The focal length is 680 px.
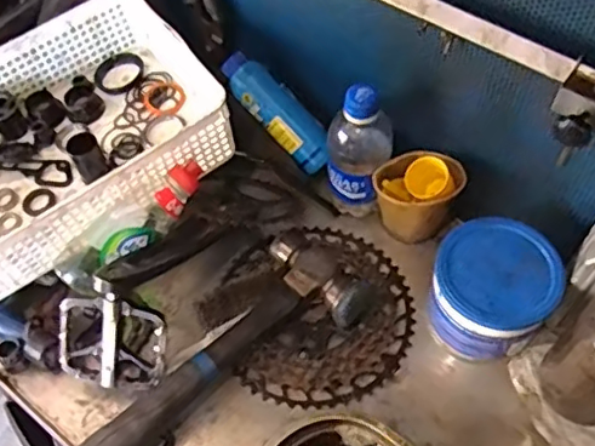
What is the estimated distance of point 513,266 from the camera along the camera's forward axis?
0.584m

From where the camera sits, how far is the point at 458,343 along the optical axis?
0.622 meters

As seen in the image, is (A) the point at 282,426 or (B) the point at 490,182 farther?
(B) the point at 490,182

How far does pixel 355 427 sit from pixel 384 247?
0.199m

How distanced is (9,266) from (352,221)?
1.134 ft

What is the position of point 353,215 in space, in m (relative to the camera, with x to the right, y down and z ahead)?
(0.059, -0.008, 0.731)

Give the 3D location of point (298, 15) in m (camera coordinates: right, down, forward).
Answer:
(0.001, -0.203, 0.664)

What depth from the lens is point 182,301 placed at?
69.3cm

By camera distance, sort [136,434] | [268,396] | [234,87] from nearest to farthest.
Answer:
[136,434], [268,396], [234,87]

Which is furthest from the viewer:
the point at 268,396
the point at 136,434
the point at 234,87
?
the point at 234,87

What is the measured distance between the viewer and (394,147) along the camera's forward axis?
65.7cm

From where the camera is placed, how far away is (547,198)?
0.623 meters

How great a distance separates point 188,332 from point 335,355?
6.11 inches

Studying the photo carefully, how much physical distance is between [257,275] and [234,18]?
0.911 feet

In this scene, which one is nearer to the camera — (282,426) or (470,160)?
(282,426)

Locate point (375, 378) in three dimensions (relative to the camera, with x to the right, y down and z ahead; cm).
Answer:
(7.1, 14.3, 63.1)

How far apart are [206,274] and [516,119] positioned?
336mm

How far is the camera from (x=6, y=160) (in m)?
0.720

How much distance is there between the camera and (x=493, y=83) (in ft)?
1.917

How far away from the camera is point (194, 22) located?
0.761 m

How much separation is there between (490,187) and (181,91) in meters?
0.346

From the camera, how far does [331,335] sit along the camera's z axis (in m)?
0.659

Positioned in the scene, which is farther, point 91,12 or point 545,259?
point 91,12
